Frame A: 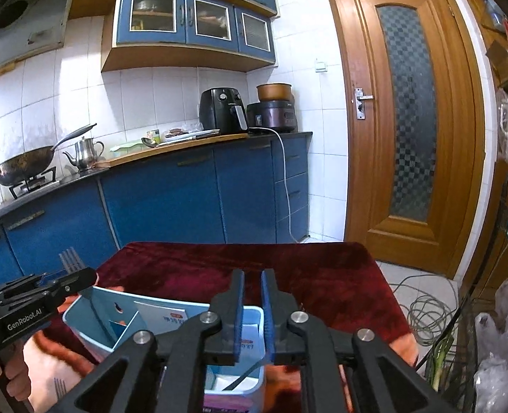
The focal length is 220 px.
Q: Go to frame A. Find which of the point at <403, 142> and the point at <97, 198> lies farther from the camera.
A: Looking at the point at <403, 142> and the point at <97, 198>, the one further back is the point at <403, 142>.
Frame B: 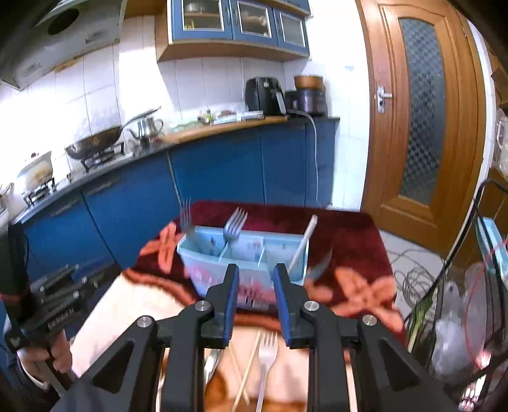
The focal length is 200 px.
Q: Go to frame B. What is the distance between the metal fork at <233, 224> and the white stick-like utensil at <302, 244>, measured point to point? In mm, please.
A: In the real scene, the metal fork at <233, 224> and the white stick-like utensil at <302, 244> are separated by 109 mm, point to point.
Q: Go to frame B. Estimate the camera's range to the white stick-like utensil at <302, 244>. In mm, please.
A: The white stick-like utensil at <302, 244> appears at a camera distance of 268 mm.
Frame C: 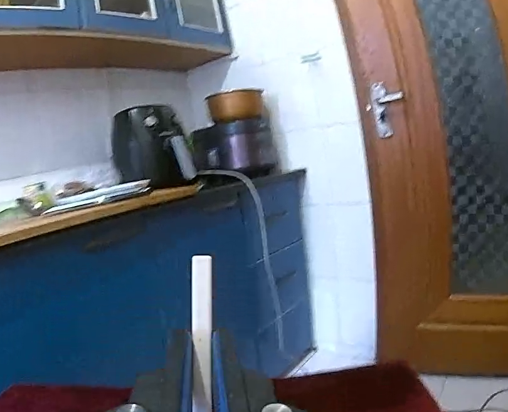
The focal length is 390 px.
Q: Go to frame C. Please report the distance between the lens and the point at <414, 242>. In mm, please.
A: The picture puts the point at <414, 242> at a depth of 1211 mm.
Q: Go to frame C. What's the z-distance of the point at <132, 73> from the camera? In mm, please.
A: Seen from the camera, the point at <132, 73> lies at a depth of 1480 mm.
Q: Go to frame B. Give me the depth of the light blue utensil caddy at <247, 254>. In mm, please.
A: The camera is separated from the light blue utensil caddy at <247, 254> by 313 mm.
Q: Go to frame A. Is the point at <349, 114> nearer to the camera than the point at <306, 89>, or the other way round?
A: Between the point at <306, 89> and the point at <349, 114>, the lens is nearest to the point at <349, 114>.
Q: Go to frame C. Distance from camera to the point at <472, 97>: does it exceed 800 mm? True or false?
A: True
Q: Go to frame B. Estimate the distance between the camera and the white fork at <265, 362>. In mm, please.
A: The camera's distance to the white fork at <265, 362> comes out to 216 mm.
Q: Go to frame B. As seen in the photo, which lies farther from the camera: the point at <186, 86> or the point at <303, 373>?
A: Between the point at <186, 86> and the point at <303, 373>, the greater distance from the camera belongs to the point at <186, 86>.
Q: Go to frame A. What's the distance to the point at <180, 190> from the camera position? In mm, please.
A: The picture puts the point at <180, 190> at a depth of 779 mm.
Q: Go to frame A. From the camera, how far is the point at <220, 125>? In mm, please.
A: The z-distance from the camera to the point at <220, 125> is 1077 mm.
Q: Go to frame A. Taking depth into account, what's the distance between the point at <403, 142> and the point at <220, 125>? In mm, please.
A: As the crow flies, the point at <403, 142> to the point at <220, 125> is 987 mm.
